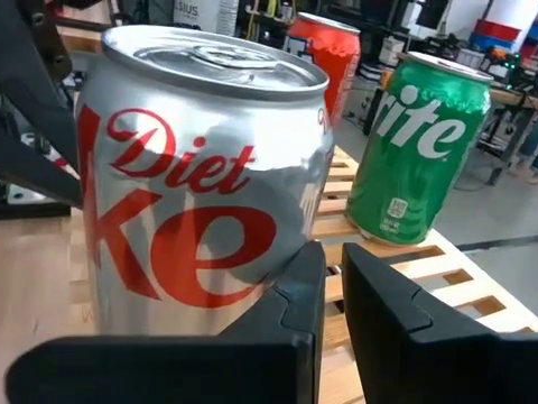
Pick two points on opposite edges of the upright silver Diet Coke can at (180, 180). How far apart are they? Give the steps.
Actual size ≈ 5.8 cm
Edges: (81, 180), (325, 180)
Apparent size = 325 - 81 = 244 px
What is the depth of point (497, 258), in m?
2.289
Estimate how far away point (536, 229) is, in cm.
278.8
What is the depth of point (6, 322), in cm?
31.8
